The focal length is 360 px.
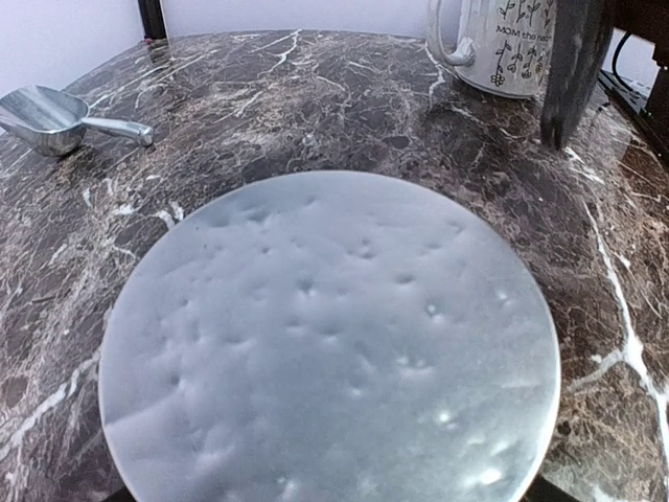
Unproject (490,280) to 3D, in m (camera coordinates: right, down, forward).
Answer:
(0.030, 0.005, 0.060)

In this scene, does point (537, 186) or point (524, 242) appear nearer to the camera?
point (524, 242)

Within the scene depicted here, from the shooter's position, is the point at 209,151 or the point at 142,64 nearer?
the point at 209,151

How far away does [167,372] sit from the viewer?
2.04 inches

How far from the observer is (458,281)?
0.199 feet

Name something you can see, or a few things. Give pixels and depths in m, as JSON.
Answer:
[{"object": "white mug", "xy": [497, 46], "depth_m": 0.238}]

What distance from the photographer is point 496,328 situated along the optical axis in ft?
0.178

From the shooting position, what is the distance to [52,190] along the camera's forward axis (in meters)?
0.202

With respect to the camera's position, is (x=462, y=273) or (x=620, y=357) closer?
(x=462, y=273)

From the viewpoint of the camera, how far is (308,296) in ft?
0.200

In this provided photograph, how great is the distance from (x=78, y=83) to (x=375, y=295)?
1.735 feet

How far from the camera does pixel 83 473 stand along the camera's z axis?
0.089 meters

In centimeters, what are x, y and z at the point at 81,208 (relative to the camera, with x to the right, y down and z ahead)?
(-15.2, -2.7, 18.6)

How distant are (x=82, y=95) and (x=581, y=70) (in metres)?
0.470

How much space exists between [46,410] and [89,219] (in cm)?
11.5

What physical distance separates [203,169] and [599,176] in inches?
10.38

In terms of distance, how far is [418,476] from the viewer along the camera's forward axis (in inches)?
1.61

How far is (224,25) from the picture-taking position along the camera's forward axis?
52.6 centimetres
